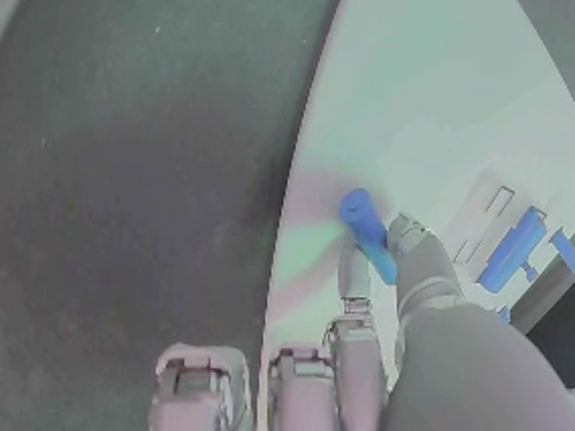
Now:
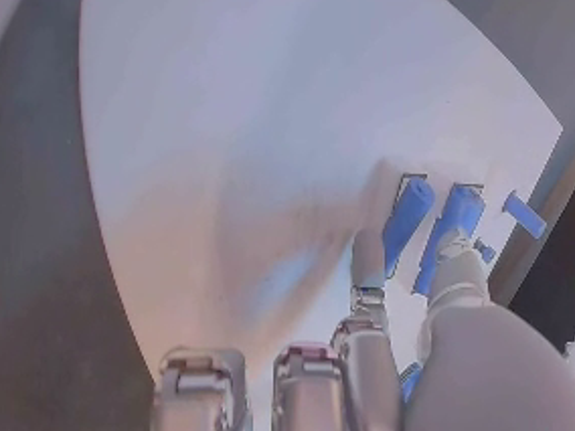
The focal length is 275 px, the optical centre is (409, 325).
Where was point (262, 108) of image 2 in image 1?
[437, 101]
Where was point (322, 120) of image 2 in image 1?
[466, 126]
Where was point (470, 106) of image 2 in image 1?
[551, 149]
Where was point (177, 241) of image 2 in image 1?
[351, 165]
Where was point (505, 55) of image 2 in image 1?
out of view
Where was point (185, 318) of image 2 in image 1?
[326, 229]
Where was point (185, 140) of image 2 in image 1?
[388, 97]
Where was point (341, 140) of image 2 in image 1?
[470, 144]
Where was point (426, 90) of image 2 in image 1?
[528, 128]
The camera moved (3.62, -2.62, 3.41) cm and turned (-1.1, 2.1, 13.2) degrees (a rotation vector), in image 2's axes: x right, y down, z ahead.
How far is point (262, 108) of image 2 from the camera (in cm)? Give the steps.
Match in image 1: (437, 101)
Lens distortion: too large to triangulate
Depth by eye ~ 6.8 cm
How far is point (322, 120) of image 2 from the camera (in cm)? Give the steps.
Match in image 1: (466, 126)
Lens distortion: too large to triangulate
Depth by eye ~ 8.7 cm
